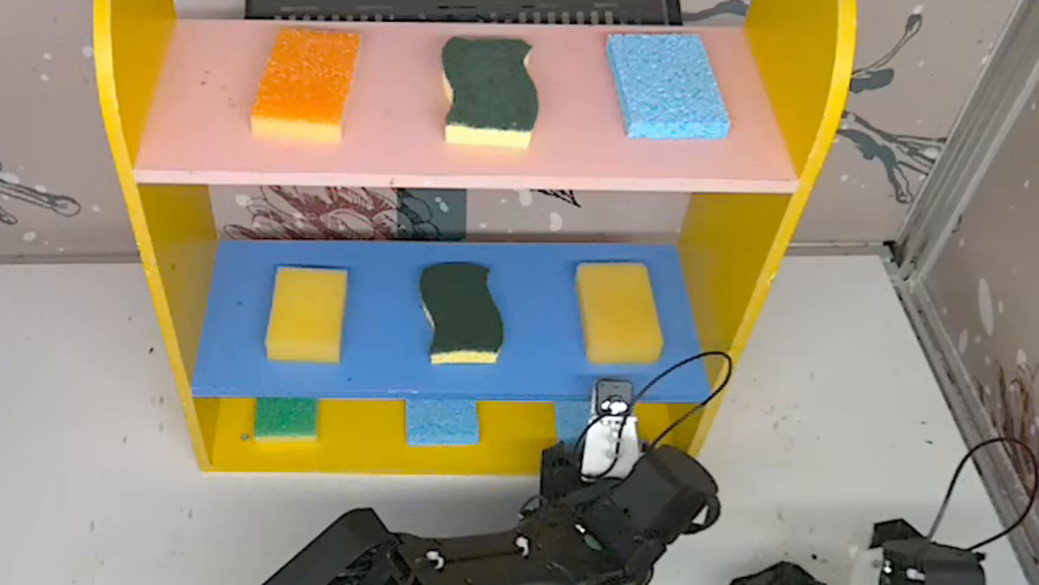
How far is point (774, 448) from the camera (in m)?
1.067
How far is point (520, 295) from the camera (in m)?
0.981
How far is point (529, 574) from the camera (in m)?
0.679
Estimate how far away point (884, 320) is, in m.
1.178
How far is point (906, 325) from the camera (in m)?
1.168
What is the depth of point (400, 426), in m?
1.046
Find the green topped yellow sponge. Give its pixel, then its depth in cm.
(279, 418), 105.1 cm
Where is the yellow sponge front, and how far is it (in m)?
(623, 325), 0.943 m
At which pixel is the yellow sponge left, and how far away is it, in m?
(305, 327), 0.945 m
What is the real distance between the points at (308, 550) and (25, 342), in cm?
67.9
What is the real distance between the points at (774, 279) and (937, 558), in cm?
24.1
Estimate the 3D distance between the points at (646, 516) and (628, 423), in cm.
11.5
